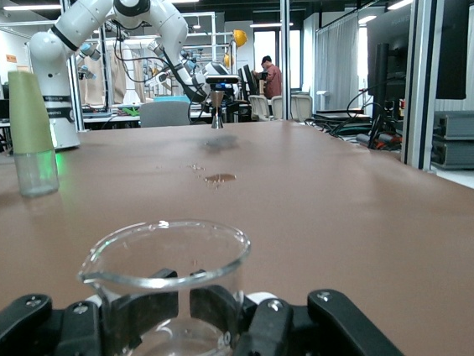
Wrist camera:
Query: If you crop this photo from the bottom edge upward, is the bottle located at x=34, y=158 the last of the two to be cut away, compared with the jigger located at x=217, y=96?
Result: no
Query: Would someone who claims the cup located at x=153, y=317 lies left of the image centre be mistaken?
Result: no
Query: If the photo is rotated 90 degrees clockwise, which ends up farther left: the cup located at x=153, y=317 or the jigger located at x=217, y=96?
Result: the cup
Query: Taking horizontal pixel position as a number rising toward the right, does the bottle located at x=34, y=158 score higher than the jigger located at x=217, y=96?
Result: no
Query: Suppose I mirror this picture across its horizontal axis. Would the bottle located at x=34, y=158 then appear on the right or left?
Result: left
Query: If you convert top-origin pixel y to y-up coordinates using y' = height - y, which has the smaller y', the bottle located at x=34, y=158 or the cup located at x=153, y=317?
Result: the cup
